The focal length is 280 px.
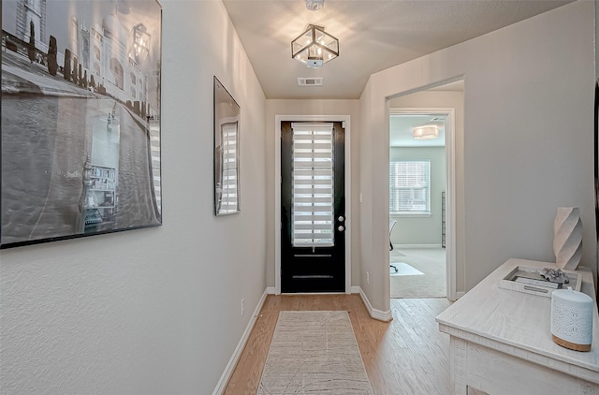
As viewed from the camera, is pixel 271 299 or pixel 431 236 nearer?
pixel 271 299

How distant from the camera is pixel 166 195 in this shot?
1127 mm

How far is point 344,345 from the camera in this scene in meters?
2.34

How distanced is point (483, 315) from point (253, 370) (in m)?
1.63

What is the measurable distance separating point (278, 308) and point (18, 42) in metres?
3.06

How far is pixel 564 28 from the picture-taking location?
183 cm

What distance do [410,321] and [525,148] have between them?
6.14 ft

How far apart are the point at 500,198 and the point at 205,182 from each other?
2.11 metres

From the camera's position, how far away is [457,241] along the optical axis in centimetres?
338

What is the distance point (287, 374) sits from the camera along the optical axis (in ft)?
6.41

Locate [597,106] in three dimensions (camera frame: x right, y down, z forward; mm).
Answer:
(1500, -459, 1404)

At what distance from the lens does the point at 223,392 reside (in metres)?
1.77

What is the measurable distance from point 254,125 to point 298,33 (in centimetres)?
102

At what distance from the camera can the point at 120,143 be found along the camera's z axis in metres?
0.81

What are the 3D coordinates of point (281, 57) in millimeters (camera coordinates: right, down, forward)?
(-164, -1260, 2512)

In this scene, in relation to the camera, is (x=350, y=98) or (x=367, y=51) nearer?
(x=367, y=51)

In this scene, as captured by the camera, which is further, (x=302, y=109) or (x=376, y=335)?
(x=302, y=109)

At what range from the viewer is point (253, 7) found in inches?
72.3

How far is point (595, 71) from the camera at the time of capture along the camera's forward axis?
1.62m

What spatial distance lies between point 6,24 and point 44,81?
10 cm

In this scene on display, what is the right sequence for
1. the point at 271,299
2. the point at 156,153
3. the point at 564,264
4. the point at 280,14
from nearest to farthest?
the point at 156,153 < the point at 564,264 < the point at 280,14 < the point at 271,299

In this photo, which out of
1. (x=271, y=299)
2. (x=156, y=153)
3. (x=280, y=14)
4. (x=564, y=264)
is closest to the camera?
(x=156, y=153)

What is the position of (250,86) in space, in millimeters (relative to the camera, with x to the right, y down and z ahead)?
(-467, -1055, 2654)
